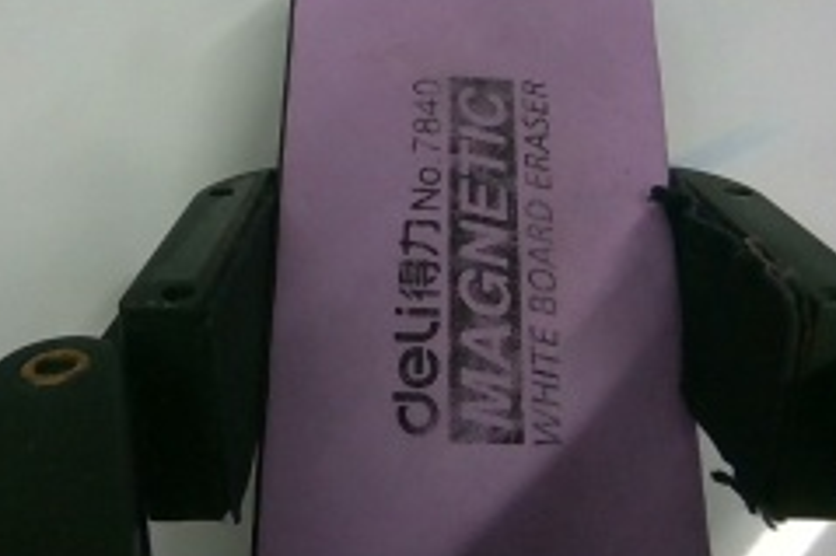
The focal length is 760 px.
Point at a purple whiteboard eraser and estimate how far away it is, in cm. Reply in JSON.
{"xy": [484, 473], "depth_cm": 7.7}
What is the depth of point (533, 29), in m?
0.095
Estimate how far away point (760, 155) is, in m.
0.131
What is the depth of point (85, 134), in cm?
13.4
